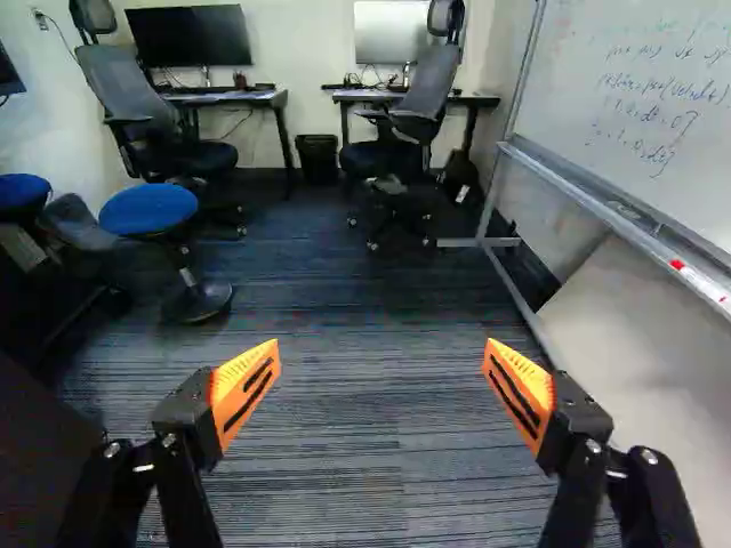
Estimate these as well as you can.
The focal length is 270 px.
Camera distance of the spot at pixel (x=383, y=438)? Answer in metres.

It's 0.925 metres away.

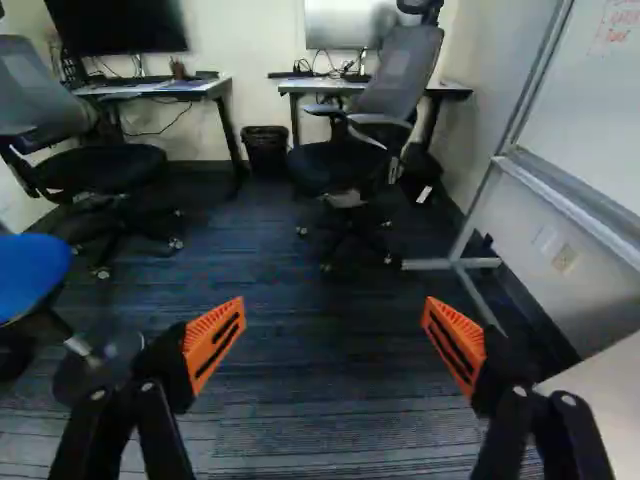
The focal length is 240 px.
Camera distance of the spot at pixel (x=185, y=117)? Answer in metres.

It's 2.030 metres away.

